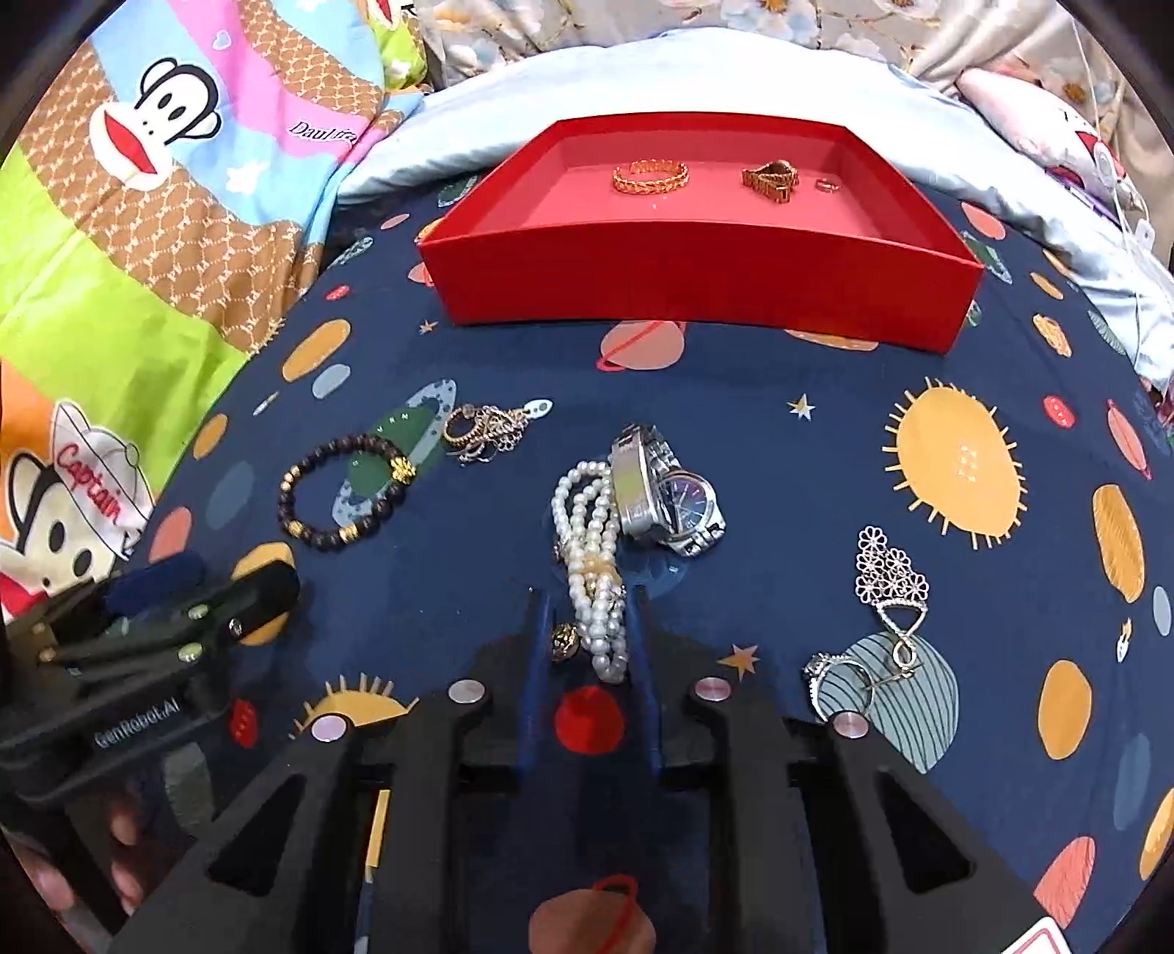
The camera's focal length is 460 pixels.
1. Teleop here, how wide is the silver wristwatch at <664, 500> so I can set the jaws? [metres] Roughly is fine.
0.04 metres.
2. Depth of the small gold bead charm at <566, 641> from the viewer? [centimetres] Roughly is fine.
12 centimetres.
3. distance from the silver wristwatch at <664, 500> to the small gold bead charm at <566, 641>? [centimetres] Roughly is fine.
5 centimetres.
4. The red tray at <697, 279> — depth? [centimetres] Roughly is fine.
16 centimetres.
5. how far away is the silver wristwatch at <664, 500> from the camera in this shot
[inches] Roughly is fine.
5 inches.
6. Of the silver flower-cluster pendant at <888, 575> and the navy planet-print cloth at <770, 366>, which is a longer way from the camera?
The navy planet-print cloth.
